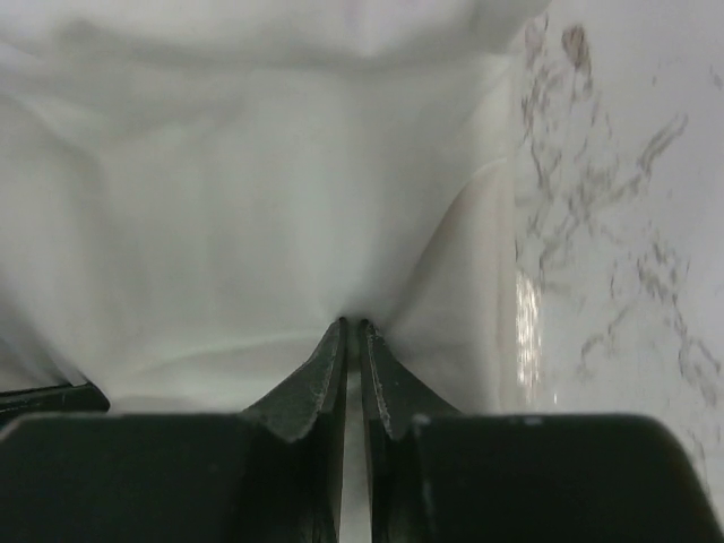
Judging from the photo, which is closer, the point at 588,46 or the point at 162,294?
the point at 588,46

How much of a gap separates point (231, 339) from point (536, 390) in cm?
10.8

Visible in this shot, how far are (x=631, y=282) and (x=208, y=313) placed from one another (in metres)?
0.143

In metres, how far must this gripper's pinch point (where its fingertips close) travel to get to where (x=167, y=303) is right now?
0.069

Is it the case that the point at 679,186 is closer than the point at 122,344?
Yes

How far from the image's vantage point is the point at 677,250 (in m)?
0.138

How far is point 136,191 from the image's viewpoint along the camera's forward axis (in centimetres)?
15.5

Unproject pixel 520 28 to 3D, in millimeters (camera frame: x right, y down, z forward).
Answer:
(51, -77, 138)

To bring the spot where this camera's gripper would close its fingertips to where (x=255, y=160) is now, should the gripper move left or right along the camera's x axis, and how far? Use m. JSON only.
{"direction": "left", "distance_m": 0.033}

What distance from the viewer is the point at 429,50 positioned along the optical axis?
13.7 centimetres

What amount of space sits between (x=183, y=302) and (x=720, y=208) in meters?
0.178

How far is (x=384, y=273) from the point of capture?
0.477 ft

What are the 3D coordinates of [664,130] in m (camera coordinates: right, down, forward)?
(0.094, -0.044, 0.135)

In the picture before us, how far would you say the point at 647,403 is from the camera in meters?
0.145

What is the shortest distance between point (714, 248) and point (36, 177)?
22.8 centimetres

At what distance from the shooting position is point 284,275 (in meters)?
0.151

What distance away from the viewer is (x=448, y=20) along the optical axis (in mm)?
136

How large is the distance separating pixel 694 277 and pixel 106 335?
0.663 feet

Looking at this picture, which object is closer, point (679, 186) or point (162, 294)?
point (679, 186)

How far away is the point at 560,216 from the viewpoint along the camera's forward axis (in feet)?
0.470

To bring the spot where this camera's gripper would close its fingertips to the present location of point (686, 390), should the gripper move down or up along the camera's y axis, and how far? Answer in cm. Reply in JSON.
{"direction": "down", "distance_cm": 1.8}

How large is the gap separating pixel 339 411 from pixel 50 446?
52mm

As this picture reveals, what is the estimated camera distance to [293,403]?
8.3cm

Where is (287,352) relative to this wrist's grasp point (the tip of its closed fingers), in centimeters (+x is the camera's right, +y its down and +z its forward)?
(-2.3, 0.7, 0.5)

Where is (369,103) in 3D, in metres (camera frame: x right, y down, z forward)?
(0.003, -0.054, 0.141)
